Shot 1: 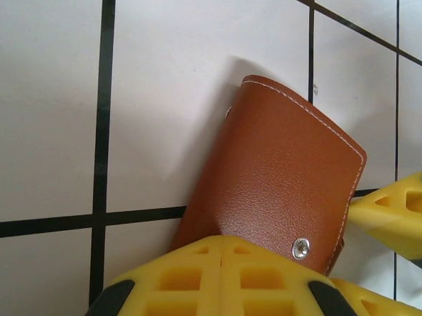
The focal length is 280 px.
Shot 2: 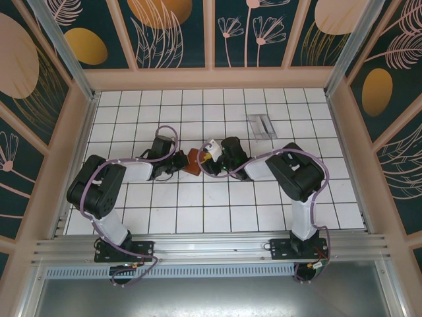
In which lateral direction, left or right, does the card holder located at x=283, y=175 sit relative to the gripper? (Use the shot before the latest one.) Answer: right
